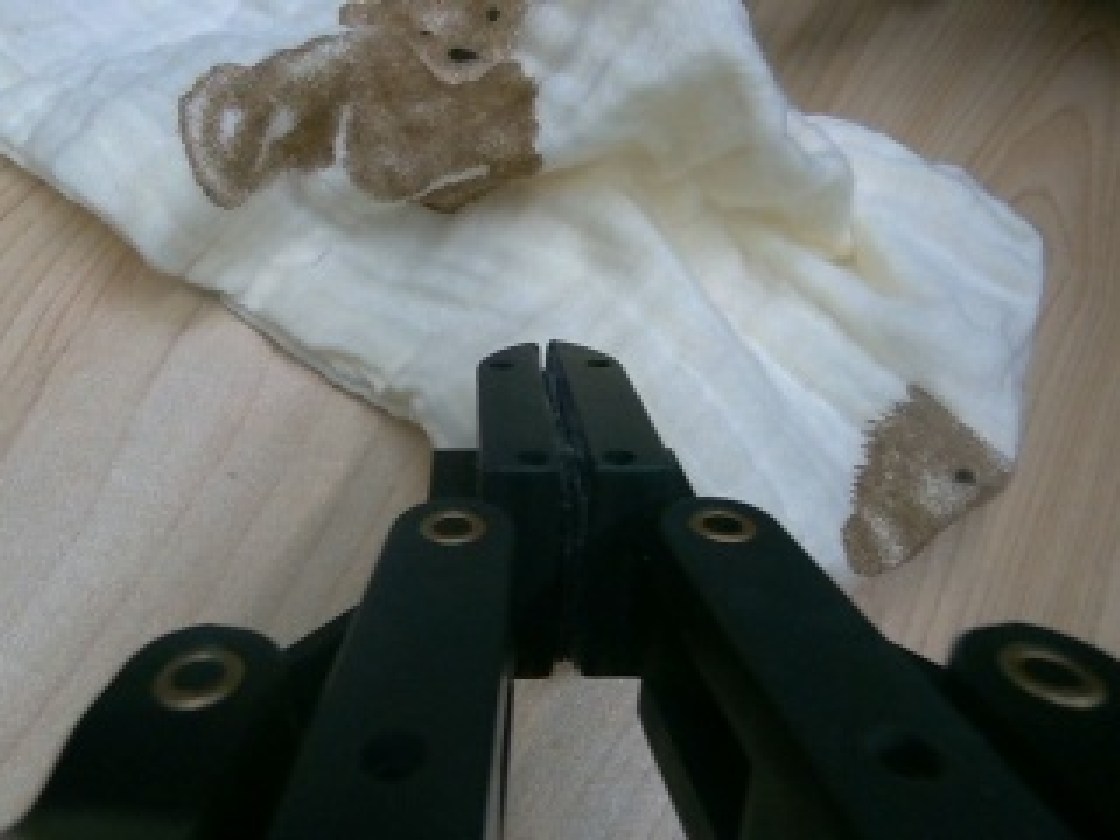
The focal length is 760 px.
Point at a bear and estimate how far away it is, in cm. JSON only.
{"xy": [400, 96], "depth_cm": 12.2}
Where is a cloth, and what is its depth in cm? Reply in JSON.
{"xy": [449, 180], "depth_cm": 12.6}
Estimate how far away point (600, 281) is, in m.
0.136
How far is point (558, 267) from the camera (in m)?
0.136
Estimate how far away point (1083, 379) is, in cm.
15.8
